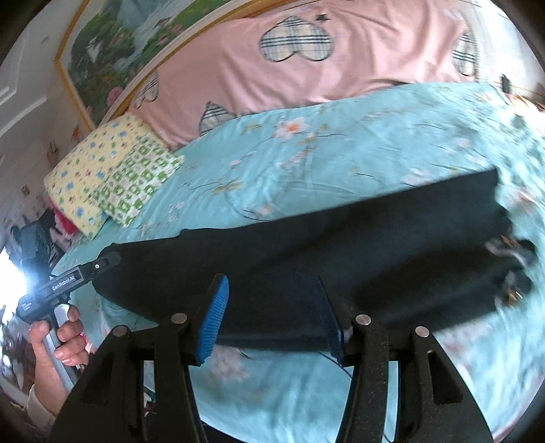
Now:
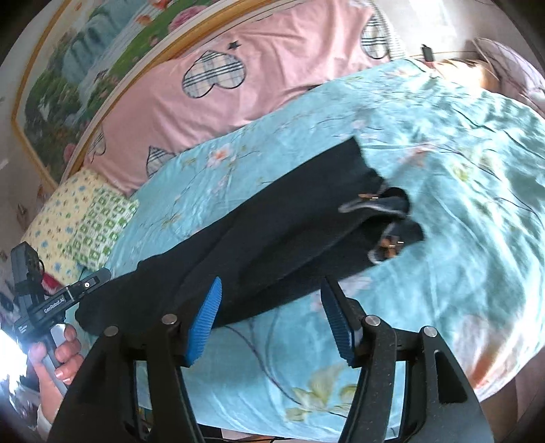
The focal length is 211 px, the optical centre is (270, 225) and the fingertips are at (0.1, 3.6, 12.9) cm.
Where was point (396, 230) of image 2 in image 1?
[515, 281]
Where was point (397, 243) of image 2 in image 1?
[516, 295]
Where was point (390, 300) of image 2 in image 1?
[500, 350]
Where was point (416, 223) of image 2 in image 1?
[527, 277]
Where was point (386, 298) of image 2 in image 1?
[498, 347]
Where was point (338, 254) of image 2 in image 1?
[474, 294]
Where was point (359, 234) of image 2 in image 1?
[491, 277]
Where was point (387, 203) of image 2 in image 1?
[525, 256]
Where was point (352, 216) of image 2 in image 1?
[496, 258]
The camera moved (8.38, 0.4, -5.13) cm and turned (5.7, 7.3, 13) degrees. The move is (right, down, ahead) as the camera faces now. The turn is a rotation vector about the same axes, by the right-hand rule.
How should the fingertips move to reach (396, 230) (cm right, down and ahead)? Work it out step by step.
In image 1: (515, 281)
Lens distortion: too large to triangulate
Depth by eye: about 13.4 cm
Right of the camera: about 9.2 cm
Down from the camera: about 0.4 cm
From the fingertips = (right, down, depth) - fingertips = (9.2, 0.4, 13.4) - (0.1, 3.6, 12.9) = (9.1, -3.2, 0.5) cm
Between the fingers? no
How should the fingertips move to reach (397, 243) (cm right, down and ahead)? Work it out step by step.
In image 1: (516, 295)
Lens distortion: too large to triangulate
Depth by eye: about 12.9 cm
Right of the camera: about 9.0 cm
Down from the camera: about 1.3 cm
From the fingertips = (right, down, depth) - fingertips = (9.0, 1.3, 12.9) - (0.1, 3.6, 12.9) = (8.9, -2.3, 0.0) cm
Between the fingers? no
